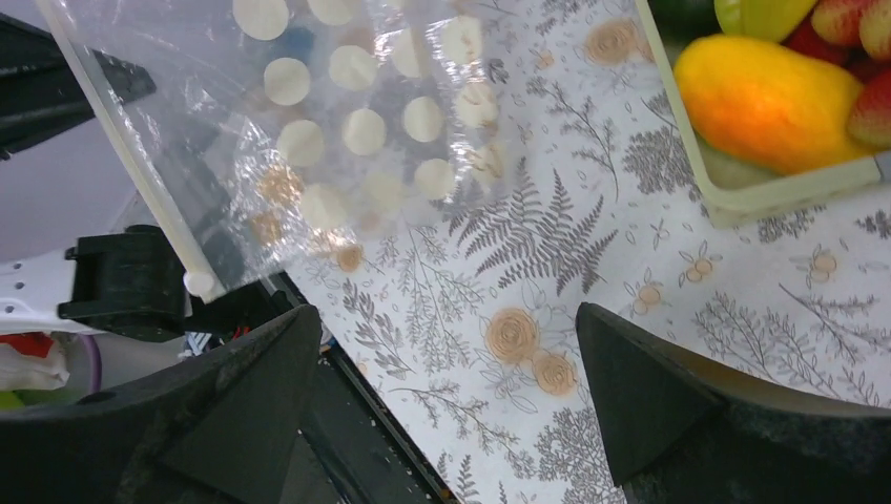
<question>Tool tip moves 20 cm along its heading. Still short of the food at 768,97 afterwards? (Y/N)</question>
<answer>N</answer>
<question>Determine the left-right offset of the food at 768,97 from the fingertips. I need it in cm.</question>
<answer>right 16.7</answer>
